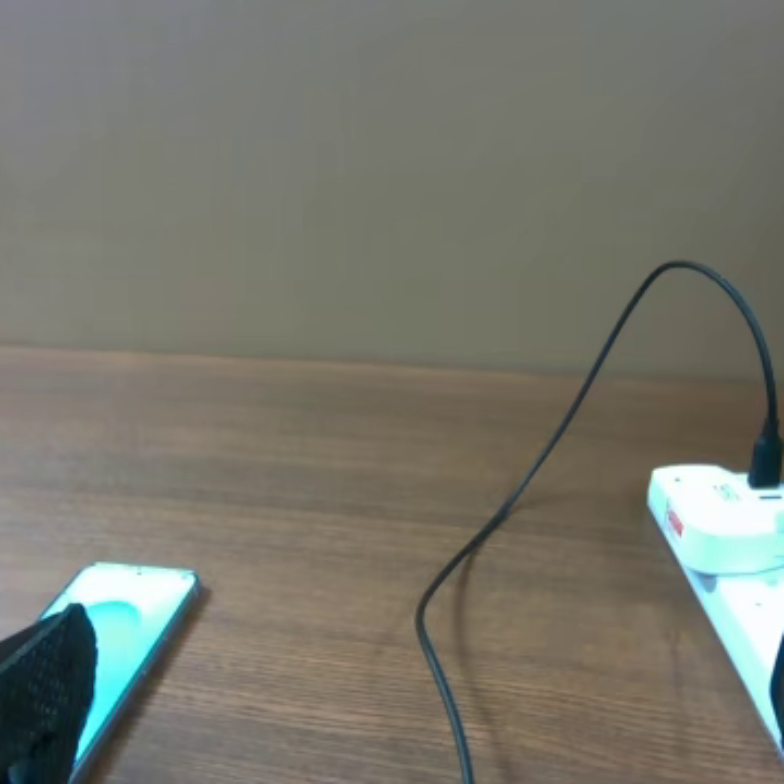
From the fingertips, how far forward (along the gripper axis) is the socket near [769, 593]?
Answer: ~19.5 centimetres
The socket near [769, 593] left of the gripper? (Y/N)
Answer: N
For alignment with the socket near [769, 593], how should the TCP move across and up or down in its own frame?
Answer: right 15.9 centimetres; down 15.6 centimetres
